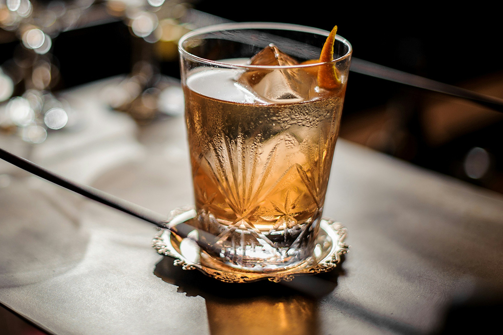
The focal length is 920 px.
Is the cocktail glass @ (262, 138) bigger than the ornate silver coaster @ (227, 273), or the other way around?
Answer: The cocktail glass.
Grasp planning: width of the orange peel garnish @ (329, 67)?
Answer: 1.5 cm.
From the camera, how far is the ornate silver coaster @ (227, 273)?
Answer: 44.3 cm.
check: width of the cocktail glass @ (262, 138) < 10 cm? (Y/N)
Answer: Y.
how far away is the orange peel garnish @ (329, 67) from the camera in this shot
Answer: 42.7 cm.
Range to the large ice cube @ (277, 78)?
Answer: 42.4 cm.
